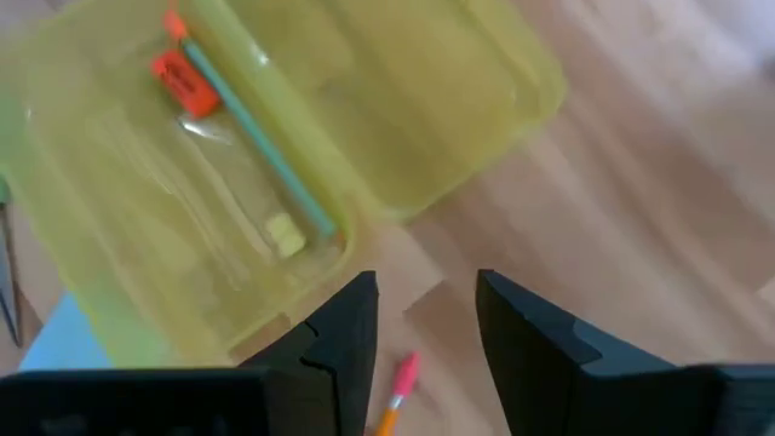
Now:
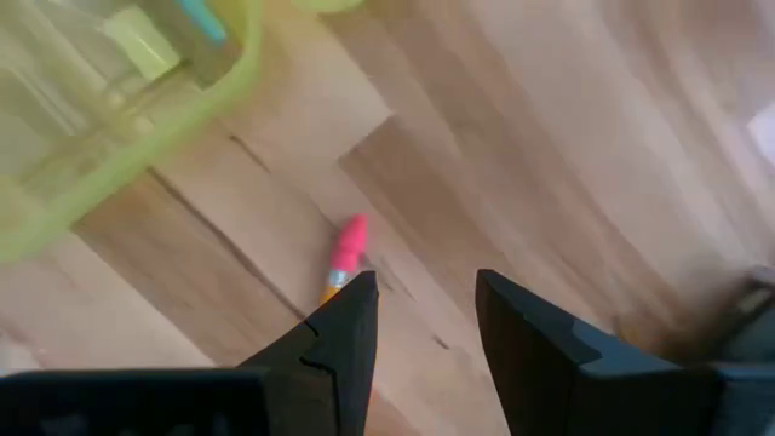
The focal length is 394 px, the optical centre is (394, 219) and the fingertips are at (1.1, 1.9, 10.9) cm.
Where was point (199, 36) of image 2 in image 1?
[318, 228]
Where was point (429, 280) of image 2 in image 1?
[466, 401]
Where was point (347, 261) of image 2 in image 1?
[404, 386]
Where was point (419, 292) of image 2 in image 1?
[458, 413]
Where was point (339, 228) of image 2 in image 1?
[400, 361]
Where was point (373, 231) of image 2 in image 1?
[424, 364]
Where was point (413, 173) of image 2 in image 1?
[458, 322]
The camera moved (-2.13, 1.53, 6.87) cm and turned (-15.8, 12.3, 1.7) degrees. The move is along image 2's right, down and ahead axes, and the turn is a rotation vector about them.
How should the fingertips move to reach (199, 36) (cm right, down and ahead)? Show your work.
Match in image 1: (318, 228)
Lens distortion: small
Corrected for the turn = (318, 228) rotated by (15.8, -12.3, -1.7) degrees = (219, 117)
Shift in y = 117 − 36 = 81 px
Pixels from centre = 117 − 219 = -102 px
Depth = (focal length × move down − pixels from centre × move ahead) ÷ shift = (394 × 1.53 − (-102) × 6.87) ÷ 81 = (602.82 − (-700.74)) ÷ 81 = 1303.56 ÷ 81 = 16.1 cm
Right of the camera ≈ -8.2 cm
Down from the camera ≈ -7.5 cm
Offset = (right, down, depth) − fingertips = (-8.2, -7.5, 16.1) − (1.1, 1.9, 10.9) = (-9.3, -9.4, 5.2) cm
Between the fingers? no
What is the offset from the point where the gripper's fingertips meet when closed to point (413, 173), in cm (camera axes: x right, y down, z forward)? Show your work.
Match in image 1: (458, 322)
Lens distortion: small
Corrected for the turn = (458, 322) rotated by (15.8, -12.3, -1.7) degrees = (373, 210)
Shift in x = 373 − 413 = -40 px
Pixels from centre = 373 − 394 = -21 px
Depth = (focal length × move right − pixels from centre × move ahead) ÷ shift = (394 × (-2.13) − (-21) × 6.87) ÷ (-40) = (-839.22 − (-144.27)) ÷ (-40) = -694.95 ÷ (-40) = 17.4 cm
Right of the camera = (x − centre x) × depth ÷ focal length = (413 − 394) × 17.4 ÷ 394 = 0.8 cm
Down from the camera = (y − centre y) × depth ÷ focal length = (173 − 219) × 17.4 ÷ 394 = -2.0 cm
Offset = (right, down, depth) − fingertips = (0.8, -2.0, 17.4) − (1.1, 1.9, 10.9) = (-0.3, -3.9, 6.5) cm
Between the fingers? no
